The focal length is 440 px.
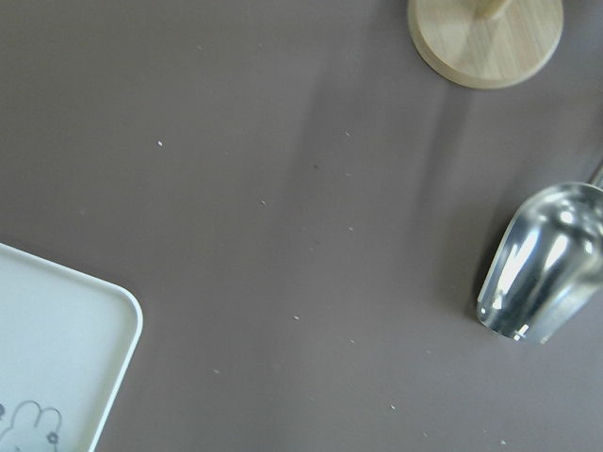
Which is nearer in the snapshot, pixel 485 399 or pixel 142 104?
pixel 485 399

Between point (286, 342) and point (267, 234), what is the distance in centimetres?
9.9

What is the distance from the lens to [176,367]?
0.39 m

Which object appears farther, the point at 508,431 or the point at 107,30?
the point at 107,30

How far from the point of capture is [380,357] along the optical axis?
1.286 feet

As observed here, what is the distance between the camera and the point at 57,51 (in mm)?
420

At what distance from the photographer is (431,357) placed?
0.39 metres

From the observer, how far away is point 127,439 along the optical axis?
0.38 meters

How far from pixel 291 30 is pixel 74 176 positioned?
0.25 meters

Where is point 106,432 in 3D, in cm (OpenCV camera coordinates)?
(-17.2, 18.3, 38.3)

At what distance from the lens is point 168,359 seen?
39.0 centimetres

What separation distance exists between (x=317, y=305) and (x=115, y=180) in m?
0.22

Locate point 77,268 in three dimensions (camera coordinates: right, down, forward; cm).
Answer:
(-20.6, 4.0, 39.8)

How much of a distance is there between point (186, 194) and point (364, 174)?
0.550ft

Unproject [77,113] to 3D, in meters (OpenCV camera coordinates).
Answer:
(-0.214, -0.106, 0.414)

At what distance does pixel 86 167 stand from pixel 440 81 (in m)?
0.35

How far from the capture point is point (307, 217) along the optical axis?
0.41 meters

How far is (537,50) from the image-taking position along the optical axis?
410 millimetres

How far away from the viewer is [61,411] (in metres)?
0.38

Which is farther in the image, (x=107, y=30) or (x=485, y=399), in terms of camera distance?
(x=107, y=30)

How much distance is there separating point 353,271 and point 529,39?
0.903ft
